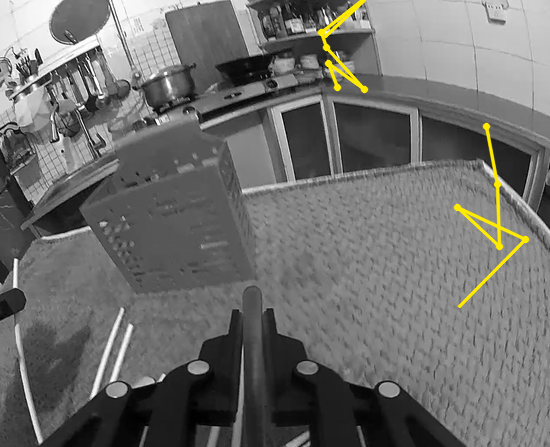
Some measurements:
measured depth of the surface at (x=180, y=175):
8.0 inches
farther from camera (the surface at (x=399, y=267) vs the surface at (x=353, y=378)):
the surface at (x=399, y=267)
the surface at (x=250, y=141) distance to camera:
47.7 inches
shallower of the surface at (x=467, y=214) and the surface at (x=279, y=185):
the surface at (x=467, y=214)
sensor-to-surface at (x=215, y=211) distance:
8.9 inches
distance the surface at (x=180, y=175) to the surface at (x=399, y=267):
8.6 inches
